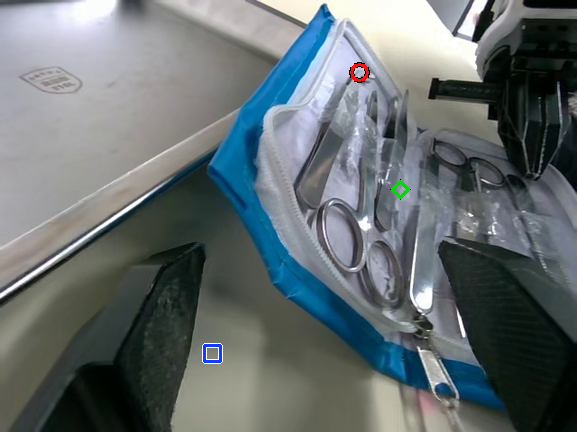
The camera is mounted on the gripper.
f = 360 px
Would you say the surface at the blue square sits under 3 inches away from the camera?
No
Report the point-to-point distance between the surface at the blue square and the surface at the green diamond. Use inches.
4 inches
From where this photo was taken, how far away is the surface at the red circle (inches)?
7 inches
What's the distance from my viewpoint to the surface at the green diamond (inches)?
6 inches
